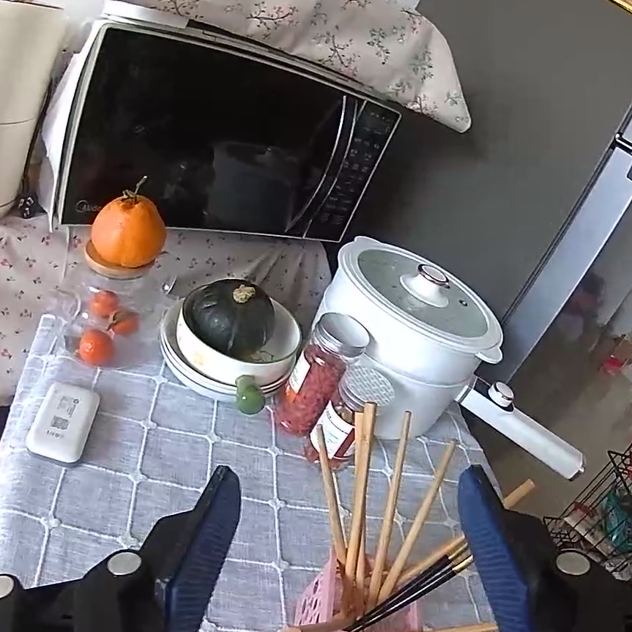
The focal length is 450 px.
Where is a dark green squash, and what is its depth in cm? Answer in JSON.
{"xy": [228, 313], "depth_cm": 48.6}
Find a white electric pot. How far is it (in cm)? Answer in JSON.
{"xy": [431, 330], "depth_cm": 47.7}
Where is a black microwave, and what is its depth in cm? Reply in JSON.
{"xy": [240, 135], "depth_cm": 49.5}
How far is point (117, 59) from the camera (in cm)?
33.8
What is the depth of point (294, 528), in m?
0.43
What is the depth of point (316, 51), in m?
0.45
